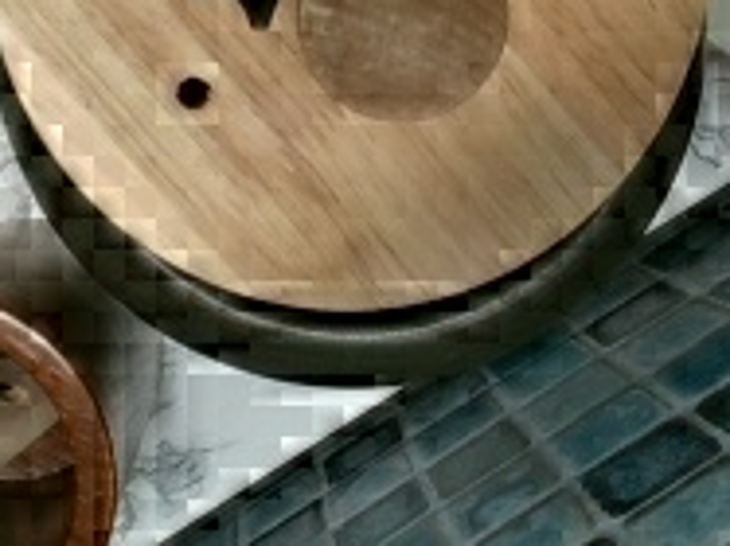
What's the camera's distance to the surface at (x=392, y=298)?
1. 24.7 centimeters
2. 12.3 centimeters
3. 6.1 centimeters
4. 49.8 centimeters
1.

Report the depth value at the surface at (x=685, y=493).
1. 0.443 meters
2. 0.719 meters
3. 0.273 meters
3.

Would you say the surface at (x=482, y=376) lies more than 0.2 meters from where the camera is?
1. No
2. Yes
2.

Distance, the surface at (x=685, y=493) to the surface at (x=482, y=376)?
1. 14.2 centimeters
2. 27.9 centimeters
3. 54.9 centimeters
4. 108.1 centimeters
1.

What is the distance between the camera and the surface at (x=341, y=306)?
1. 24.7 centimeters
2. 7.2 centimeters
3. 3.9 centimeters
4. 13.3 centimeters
1.

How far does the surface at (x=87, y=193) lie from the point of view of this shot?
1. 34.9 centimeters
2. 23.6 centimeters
2.

